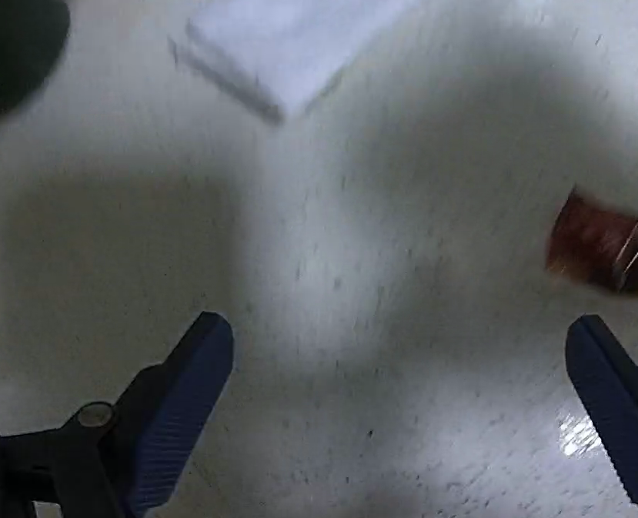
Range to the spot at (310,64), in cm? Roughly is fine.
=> 17
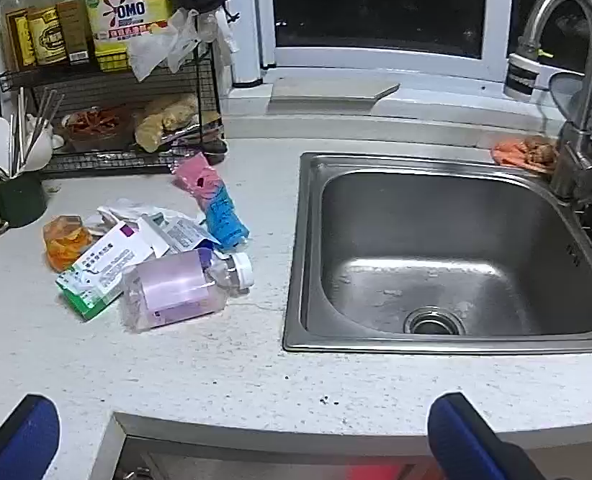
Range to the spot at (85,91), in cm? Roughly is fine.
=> 67
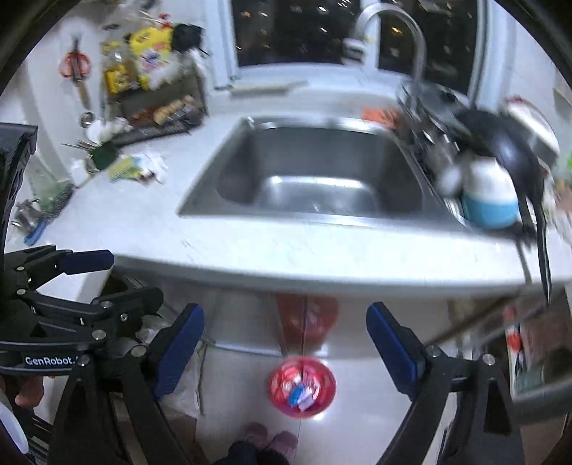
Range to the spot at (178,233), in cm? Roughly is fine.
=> 29
